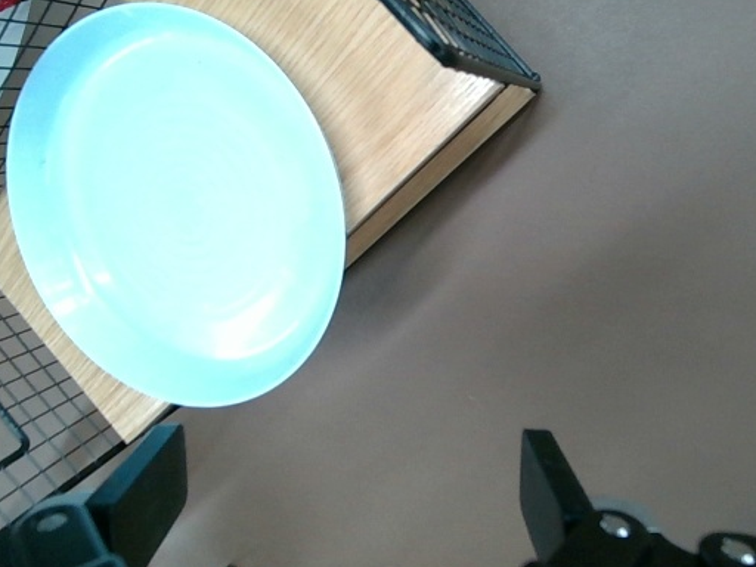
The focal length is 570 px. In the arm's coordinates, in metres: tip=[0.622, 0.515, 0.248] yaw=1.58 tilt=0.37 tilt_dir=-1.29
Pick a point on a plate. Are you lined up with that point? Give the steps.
Plate: at (177, 205)
Spot straight below the gripper: (505, 246)
Gap right in the picture ≈ -0.133 m
Gap up in the picture ≈ 0.049 m
Picture right, in the arm's axes = (cos(yaw), sin(yaw)) = (cos(1.58), sin(1.58)) = (-0.009, 1.000)
Picture up, in the arm's axes = (-sin(yaw), cos(yaw)) = (-1.000, -0.009)
Move = gap right × picture right + gap up × picture up = -0.133 × (-0.009, 1.000) + 0.049 × (-1.000, -0.009) = (-0.048, -0.133) m
Goal = tip + move = (0.622, 0.515) + (-0.048, -0.133) = (0.574, 0.382) m
Length of the move = √((-0.048)² + (-0.133)²) = 0.141 m
Lined up (within 0.02 m)? 0.141 ≥ 0.02, so no
